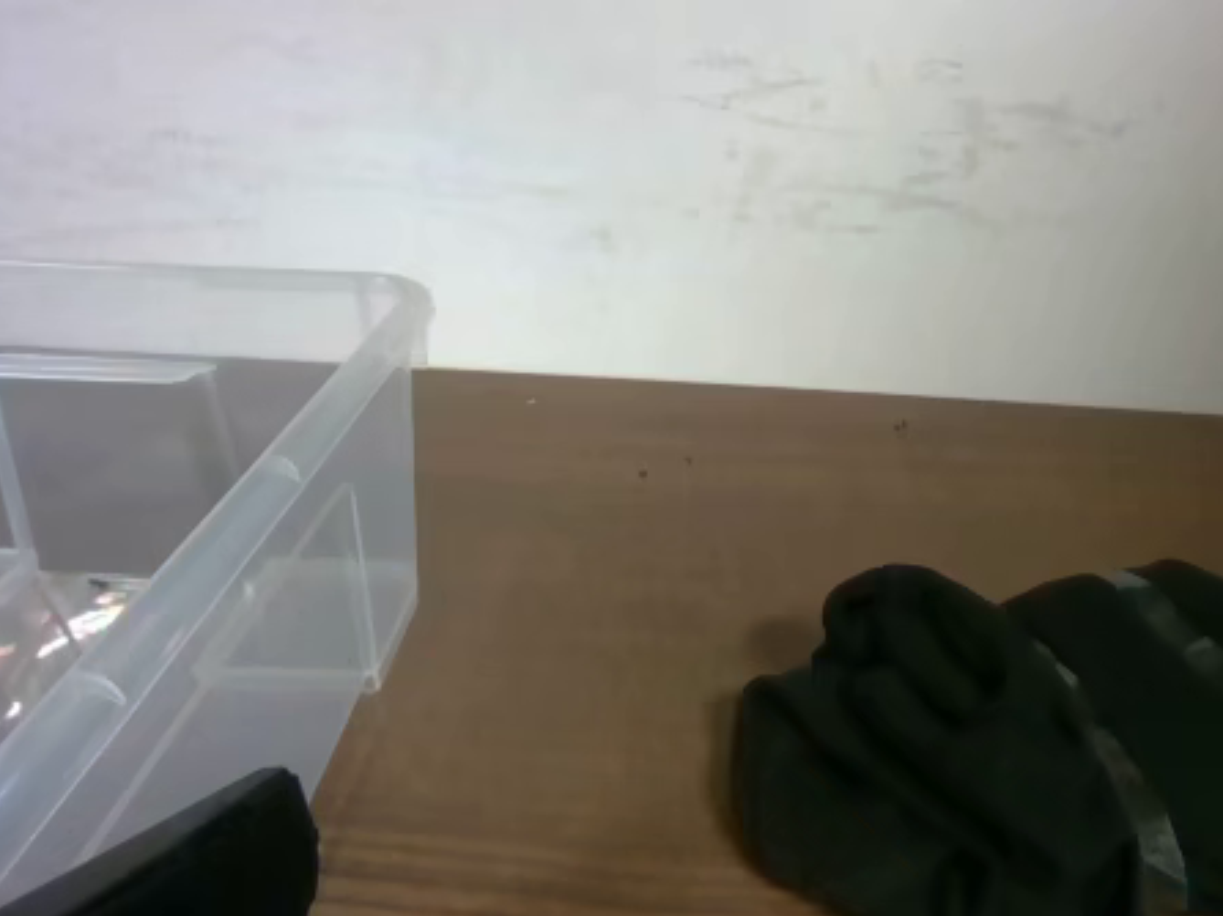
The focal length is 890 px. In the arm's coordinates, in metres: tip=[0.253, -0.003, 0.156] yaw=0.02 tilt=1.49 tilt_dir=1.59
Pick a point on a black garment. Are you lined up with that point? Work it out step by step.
Black garment: pixel (922, 793)
Where the gripper would land if lowered vertically: below the image
Error right in the image ≈ 0.062 m
Error up in the image ≈ 0.120 m
Image right, in the arm's axes = (cos(yaw), sin(yaw)) = (cos(0.02), sin(0.02)) = (1.000, 0.020)
Image up, in the arm's axes = (-sin(yaw), cos(yaw)) = (-0.020, 1.000)
Move = error right · image right + error up · image up = 0.062 · (1.000, 0.020) + 0.120 · (-0.020, 1.000) = (0.060, 0.121) m
Goal = tip + move = (0.253, -0.003) + (0.060, 0.121) = (0.313, 0.118) m
Length of the move = √(0.060² + 0.121²) = 0.135 m
Lined up (within 0.02 m)? 0.135 ≥ 0.02, so no
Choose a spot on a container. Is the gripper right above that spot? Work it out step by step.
Container: pixel (168, 423)
Where the gripper would land if lowered vertically: below the image
Error right in the image ≈ -0.227 m
Error up in the image ≈ 0.259 m
Image right, in the arm's axes = (cos(yaw), sin(yaw)) = (cos(0.02), sin(0.02)) = (1.000, 0.020)
Image up, in the arm's axes = (-sin(yaw), cos(yaw)) = (-0.020, 1.000)
Move = error right · image right + error up · image up = -0.227 · (1.000, 0.020) + 0.259 · (-0.020, 1.000) = (-0.232, 0.254) m
Goal = tip + move = (0.253, -0.003) + (-0.232, 0.254) = (0.021, 0.251) m
Length of the move = √((-0.232)² + 0.254²) = 0.344 m
Lined up (within 0.02 m)? 0.344 ≥ 0.02, so no
